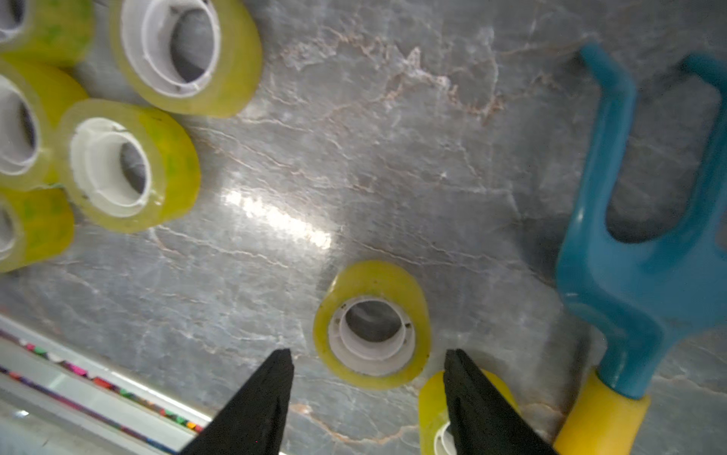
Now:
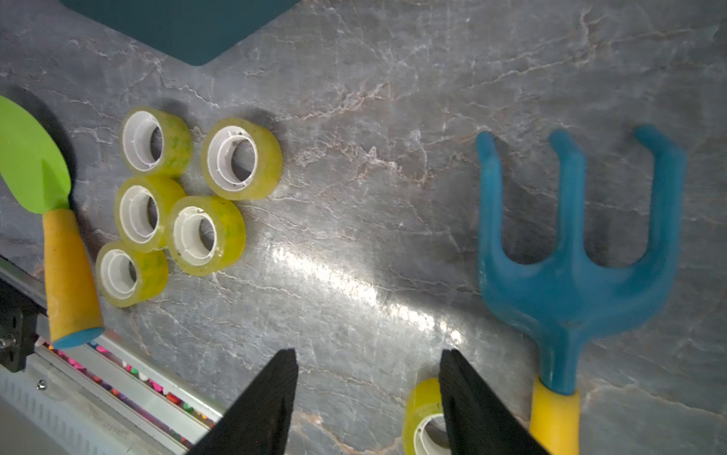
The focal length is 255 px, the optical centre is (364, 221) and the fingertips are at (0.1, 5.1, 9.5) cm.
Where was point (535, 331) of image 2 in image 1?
[616, 324]
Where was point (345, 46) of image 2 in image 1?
out of view
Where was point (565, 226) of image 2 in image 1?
[698, 194]
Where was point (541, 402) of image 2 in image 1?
[595, 401]
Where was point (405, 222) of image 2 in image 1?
[450, 173]
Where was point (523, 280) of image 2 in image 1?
[621, 263]
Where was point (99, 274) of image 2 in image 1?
out of view
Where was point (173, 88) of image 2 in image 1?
out of view
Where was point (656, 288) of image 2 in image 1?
out of view
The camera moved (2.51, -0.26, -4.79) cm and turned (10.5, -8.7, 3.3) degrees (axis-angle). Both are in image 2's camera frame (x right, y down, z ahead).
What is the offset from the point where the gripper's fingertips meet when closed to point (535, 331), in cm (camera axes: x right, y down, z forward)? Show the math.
Match in image 1: (616, 324)
Lens distortion: small
Without the rotation = (616, 324) rotated by (-10.5, 8.7, -3.3) degrees = (753, 391)
Shift in x = 753 - 535 = 218 px
Pixels from centre = 753 - 364 = 389 px
Depth = (focal length * move right - pixels from centre * move ahead) / shift = (255 * 2.51 - 389 * (-4.79)) / 218 = (640.05 - (-1863.31)) / 218 = 2503.36 / 218 = 11.5 cm
Right of the camera ≈ 7.7 cm
Down from the camera ≈ 4.6 cm
Offset = (right, down, depth) - fingertips = (7.7, 4.6, 11.5) - (0.1, 5.1, 9.5) = (7.6, -0.5, 2.0) cm
If I closed now, would that point be between the fingertips? no
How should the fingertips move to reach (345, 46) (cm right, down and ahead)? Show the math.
Match in image 1: out of view, so can't triangulate
Estimated depth ≈ 14.4 cm
Right of the camera ≈ -1.1 cm
Down from the camera ≈ -9.2 cm
Offset = (right, down, depth) - fingertips = (-1.1, -9.2, 14.4) - (0.1, 5.1, 9.5) = (-1.2, -14.3, 4.9) cm
If I closed now, would that point be between the fingertips? no
